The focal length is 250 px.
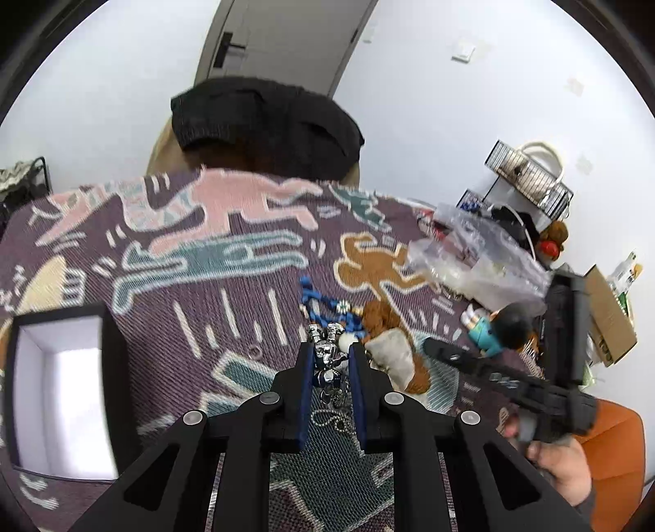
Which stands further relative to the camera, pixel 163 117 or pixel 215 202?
pixel 163 117

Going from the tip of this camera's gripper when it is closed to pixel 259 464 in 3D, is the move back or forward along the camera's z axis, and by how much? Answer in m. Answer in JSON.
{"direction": "back", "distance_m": 0.083}

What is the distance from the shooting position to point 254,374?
189 millimetres

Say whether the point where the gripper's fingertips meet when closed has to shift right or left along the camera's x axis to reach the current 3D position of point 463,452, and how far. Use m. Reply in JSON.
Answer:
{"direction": "right", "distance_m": 0.037}

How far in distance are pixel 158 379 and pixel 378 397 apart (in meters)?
0.170

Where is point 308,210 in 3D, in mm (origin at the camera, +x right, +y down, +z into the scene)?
(-33, -117, 385)

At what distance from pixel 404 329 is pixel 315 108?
0.537 metres

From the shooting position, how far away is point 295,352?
0.714 feet

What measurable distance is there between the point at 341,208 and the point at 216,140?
11.68 inches

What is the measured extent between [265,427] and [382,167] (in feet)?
4.131

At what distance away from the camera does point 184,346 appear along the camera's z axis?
18.0cm

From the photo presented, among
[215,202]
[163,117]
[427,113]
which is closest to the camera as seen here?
[215,202]

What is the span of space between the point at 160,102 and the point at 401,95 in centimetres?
128.4

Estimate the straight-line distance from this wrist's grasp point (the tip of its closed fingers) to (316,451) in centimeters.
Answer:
9.8

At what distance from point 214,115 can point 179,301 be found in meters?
0.410

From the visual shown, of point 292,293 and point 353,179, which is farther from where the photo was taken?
point 353,179

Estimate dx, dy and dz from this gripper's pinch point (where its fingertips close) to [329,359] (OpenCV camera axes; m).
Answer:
(0.000, 0.004, -0.005)

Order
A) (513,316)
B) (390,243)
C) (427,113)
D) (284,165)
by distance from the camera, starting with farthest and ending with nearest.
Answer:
(427,113), (284,165), (390,243), (513,316)

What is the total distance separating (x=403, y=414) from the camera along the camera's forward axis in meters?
0.067

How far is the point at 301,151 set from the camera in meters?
0.503

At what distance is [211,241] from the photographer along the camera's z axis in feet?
0.882

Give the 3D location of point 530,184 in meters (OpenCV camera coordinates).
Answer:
(0.554, -0.276, 0.491)

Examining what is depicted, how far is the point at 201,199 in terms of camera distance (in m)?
0.302

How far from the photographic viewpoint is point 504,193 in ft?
2.145

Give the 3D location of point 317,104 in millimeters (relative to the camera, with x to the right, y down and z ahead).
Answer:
(-30, -441, 503)

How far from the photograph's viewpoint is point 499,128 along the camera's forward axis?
0.602m

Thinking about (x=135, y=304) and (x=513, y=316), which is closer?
(x=135, y=304)
